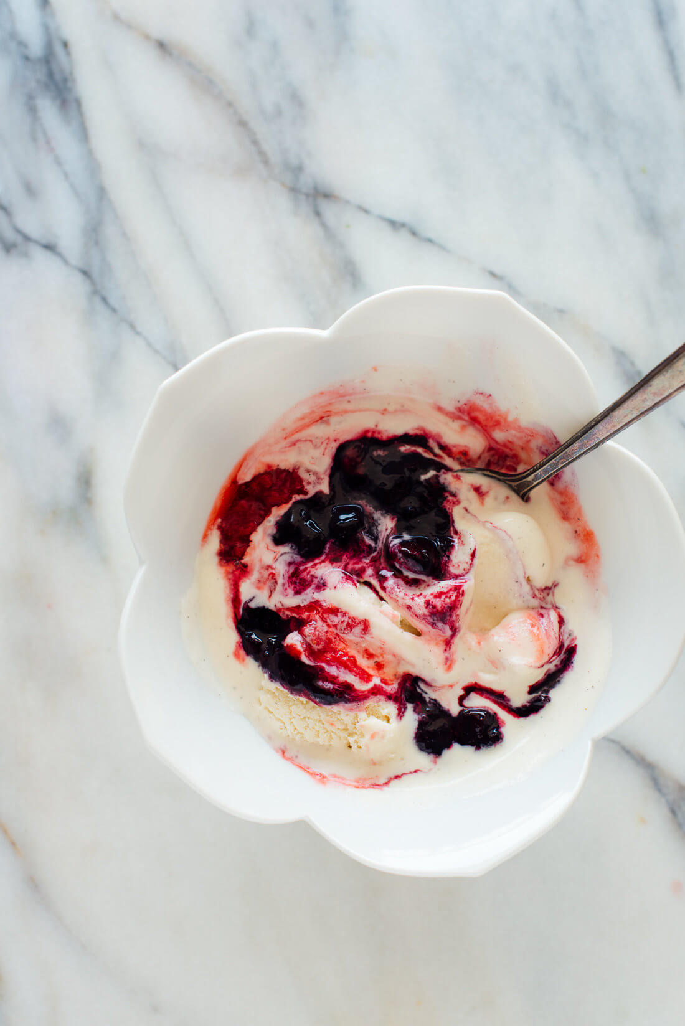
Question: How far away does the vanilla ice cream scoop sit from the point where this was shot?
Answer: 248 mm

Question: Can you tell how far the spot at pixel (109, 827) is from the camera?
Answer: 263 mm

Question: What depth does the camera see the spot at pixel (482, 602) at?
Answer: 249 mm

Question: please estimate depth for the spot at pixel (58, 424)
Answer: 262 mm

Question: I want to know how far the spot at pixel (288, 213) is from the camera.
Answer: 261 mm

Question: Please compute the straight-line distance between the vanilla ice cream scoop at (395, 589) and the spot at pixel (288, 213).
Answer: 107 mm

